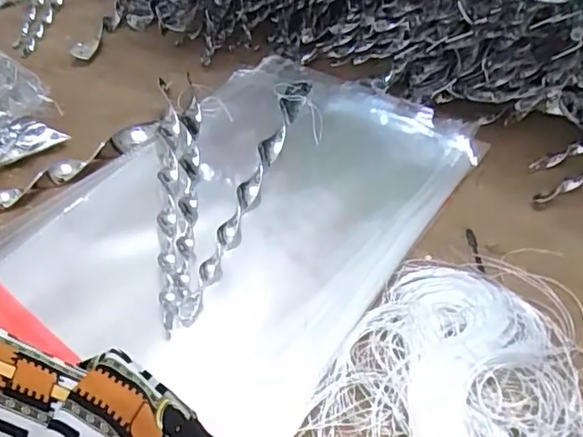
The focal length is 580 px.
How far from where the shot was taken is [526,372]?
37.1cm

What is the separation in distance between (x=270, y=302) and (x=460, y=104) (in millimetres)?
284

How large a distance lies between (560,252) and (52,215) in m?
0.384

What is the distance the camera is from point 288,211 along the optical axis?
0.457 m

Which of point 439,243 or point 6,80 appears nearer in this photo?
point 439,243

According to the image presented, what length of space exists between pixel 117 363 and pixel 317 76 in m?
0.385

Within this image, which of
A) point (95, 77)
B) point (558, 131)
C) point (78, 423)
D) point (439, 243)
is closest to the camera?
point (78, 423)

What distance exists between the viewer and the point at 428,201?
1.558 feet

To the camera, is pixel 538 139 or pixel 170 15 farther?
pixel 170 15

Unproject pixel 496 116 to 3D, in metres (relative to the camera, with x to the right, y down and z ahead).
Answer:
(0.185, -0.094, 0.561)

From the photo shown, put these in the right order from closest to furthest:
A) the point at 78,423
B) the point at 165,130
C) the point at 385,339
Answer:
the point at 78,423, the point at 385,339, the point at 165,130

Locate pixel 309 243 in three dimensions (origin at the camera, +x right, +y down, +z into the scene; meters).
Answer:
(0.012, 0.018, 0.440)

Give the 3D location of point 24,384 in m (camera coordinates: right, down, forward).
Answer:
(-0.126, 0.078, 0.262)

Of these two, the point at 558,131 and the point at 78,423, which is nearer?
the point at 78,423

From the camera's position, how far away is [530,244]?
46.0cm

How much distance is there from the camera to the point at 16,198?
466mm

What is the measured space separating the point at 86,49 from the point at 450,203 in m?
0.424

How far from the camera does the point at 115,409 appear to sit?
257 millimetres

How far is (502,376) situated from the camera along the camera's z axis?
36.7 centimetres

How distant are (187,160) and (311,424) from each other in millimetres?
239

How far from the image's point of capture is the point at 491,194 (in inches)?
19.51

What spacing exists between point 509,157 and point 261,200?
8.78 inches

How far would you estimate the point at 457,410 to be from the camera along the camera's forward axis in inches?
13.53
